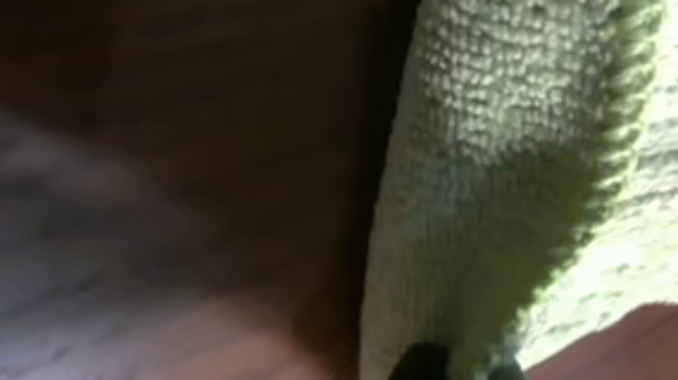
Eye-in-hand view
Can you tell how far the spot at <279, 336> is from the camera? Give it in centimetres. Round it. Number only. -> 10
I'd like the distance from the camera to the spot at <486, 331>. Give it in centimetres. Round it. Number only. -> 9
Estimate the distance from the camera to the spot at <507, 186>. Give it in centimetres. Round it. Number only. -> 9
In this picture, how far from the camera is the spot at <510, 77>? Give it in centimetres. Round it. Number only. -> 9
Depth of the spot at <415, 157> from the viewer? Give it in centimetres. Round it. Number only. -> 9
Compute the depth of the spot at <210, 198> in camera coordinates. Give it in centimetres. Round it. Number only. -> 8
What distance is there between the spot at <486, 331> and the spot at <210, 198>? Give it in centimetres. Round it. Number only. -> 4
camera to the spot at <20, 229> distance pls
Give it in centimetres. Round it. Number only. -> 7
